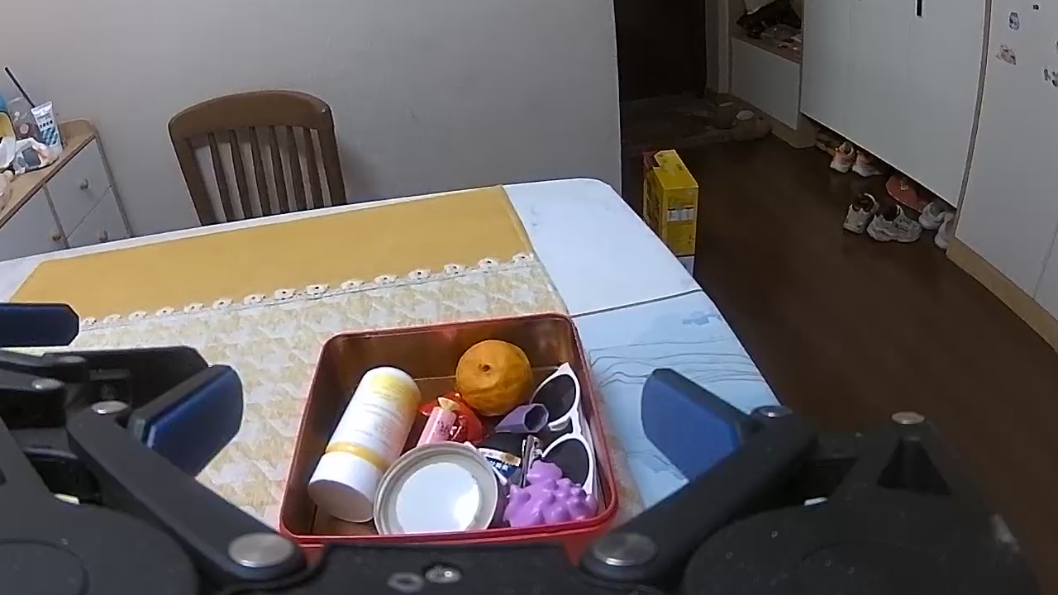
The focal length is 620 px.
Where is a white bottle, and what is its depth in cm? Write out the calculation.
Position in the image: (368, 439)
Edges: (335, 428), (398, 457)
Size in pixels = sqrt((398 - 335)**2 + (457 - 428)**2) = 69 px
Real size ~ 4.3 cm
Depth = focal length * real size / size in pixels = 620 * 4.3 / 69 = 38.6 cm
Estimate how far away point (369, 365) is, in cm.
45.4
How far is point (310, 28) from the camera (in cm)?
130.7
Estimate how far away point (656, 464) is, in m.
0.375
